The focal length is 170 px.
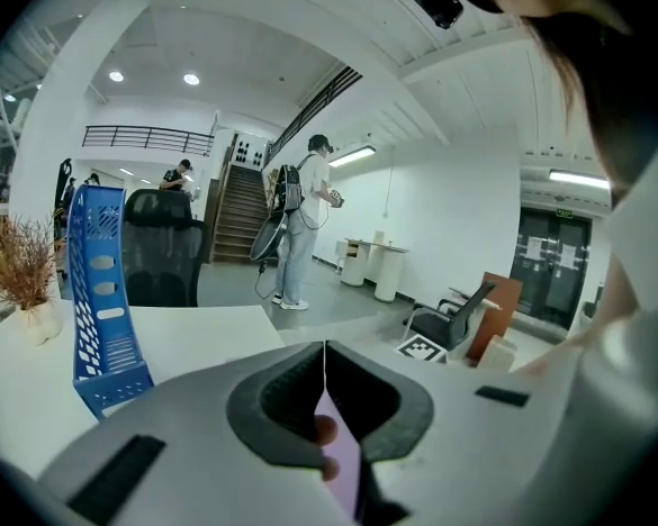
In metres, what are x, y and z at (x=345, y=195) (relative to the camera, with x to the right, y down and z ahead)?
(0.380, -1.501, 3.573)

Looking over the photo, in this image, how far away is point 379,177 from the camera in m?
2.860

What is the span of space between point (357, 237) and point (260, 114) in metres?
6.107

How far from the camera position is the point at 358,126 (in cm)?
221.6

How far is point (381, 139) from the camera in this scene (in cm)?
249.6

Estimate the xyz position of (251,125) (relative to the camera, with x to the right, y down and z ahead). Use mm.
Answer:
(-3128, -5636, 5341)

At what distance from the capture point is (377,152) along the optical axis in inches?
113.30

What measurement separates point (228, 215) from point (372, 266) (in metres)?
3.117

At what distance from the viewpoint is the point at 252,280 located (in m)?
2.058

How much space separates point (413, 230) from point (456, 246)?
66.5cm

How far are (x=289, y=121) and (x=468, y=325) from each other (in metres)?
7.910

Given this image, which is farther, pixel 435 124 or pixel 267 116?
pixel 267 116

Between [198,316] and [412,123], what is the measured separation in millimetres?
3028

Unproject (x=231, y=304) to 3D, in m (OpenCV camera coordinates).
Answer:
(-0.867, 0.373, 1.363)

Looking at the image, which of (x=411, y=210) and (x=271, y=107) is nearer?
(x=411, y=210)

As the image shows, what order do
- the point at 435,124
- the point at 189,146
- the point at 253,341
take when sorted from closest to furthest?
the point at 253,341, the point at 435,124, the point at 189,146

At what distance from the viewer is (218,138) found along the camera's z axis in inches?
78.40

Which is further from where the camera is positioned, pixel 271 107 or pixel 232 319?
pixel 271 107

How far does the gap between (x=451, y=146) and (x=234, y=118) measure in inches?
291.35

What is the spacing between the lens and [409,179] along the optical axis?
238.2 cm

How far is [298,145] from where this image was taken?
302.0 centimetres

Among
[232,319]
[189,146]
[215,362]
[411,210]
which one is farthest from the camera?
[189,146]

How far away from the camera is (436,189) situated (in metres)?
2.054
